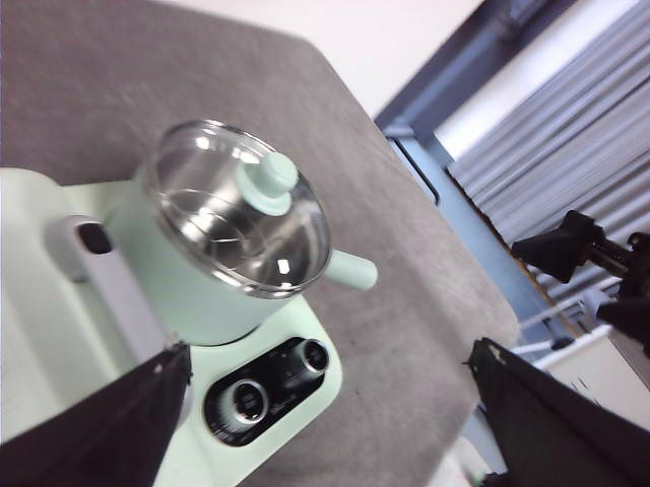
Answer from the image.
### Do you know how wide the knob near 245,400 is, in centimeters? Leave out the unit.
3.5

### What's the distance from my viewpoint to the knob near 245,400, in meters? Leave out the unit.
0.332

